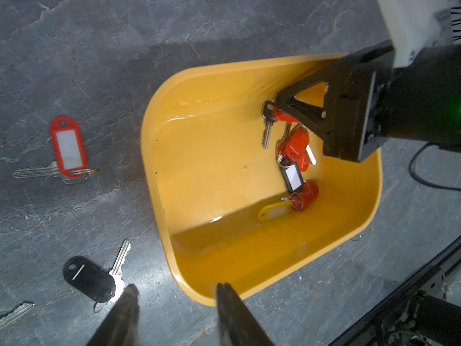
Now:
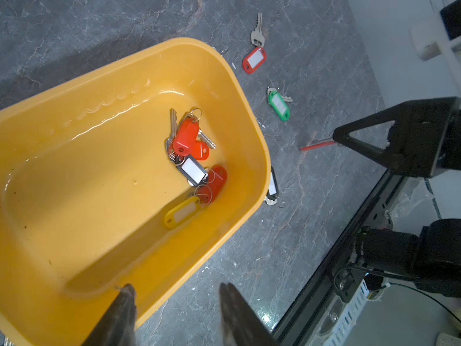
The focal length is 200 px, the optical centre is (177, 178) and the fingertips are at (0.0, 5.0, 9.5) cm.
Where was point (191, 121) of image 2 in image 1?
[304, 132]
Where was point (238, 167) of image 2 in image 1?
[335, 188]
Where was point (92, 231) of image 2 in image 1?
[201, 198]
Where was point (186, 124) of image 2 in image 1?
[299, 133]
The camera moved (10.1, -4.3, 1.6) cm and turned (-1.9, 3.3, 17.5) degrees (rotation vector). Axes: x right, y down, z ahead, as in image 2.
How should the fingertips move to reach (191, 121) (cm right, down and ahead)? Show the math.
In image 1: (304, 132)
Lens distortion: small
With the camera's turn undone = (304, 132) rotated by (1.9, -3.3, -17.5) degrees = (270, 93)
Parallax in x = 270 - 191 = 79 px
Pixels from centre = 270 - 177 = 93 px
Depth = (focal length * move right - pixels from centre * move ahead) / parallax = (200 * 10.1 - 93 * 1.6) / 79 = (2020 - 148.8) / 79 = 1871.2 / 79 = 23.7 cm
Right of the camera: about 1.7 cm
Down from the camera: about -6.4 cm
Offset = (right, down, depth) - fingertips = (1.7, -6.4, 23.7) - (0.0, 5.0, 9.5) = (1.7, -11.4, 14.2) cm
Would the fingertips close on that exact spot? no
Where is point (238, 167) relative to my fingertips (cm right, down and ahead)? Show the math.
In image 1: (335, 188)
Lens distortion: small
With the camera's turn undone = (335, 188) rotated by (1.9, -3.3, -17.5) degrees = (313, 137)
Parallax in x = 313 - 238 = 75 px
Pixels from centre = 313 - 177 = 136 px
Depth = (focal length * move right - pixels from centre * move ahead) / parallax = (200 * 10.1 - 136 * 1.6) / 75 = (2020 - 217.6) / 75 = 1802.4 / 75 = 24.0 cm
Right of the camera = (x - centre x) * depth / focal length = (238 - 177) * 24.0 / 200 = 7.3 cm
Down from the camera = (y - centre y) * depth / focal length = (167 - 178) * 24.0 / 200 = -1.3 cm
Offset = (right, down, depth) - fingertips = (7.3, -1.3, 24.0) - (0.0, 5.0, 9.5) = (7.3, -6.3, 14.5) cm
Would the fingertips close on that exact spot? no
